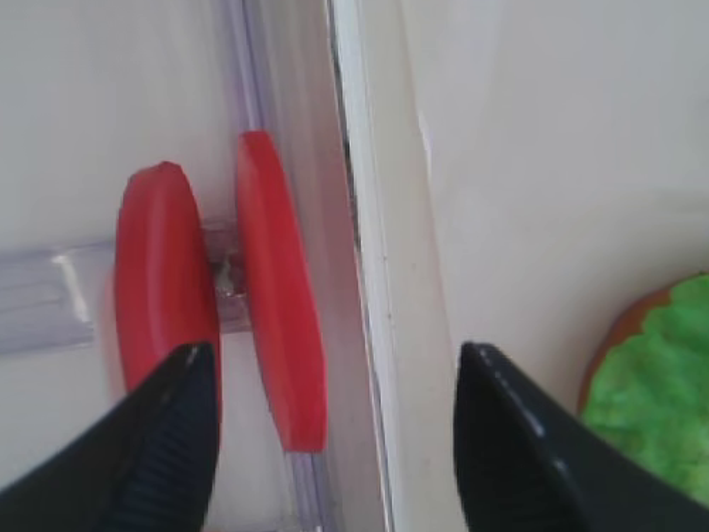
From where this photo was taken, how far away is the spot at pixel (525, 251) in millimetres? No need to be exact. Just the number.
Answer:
231
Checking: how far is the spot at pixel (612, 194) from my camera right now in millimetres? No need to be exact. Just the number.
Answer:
227
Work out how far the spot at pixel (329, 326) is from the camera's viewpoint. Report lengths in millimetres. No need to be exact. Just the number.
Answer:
233
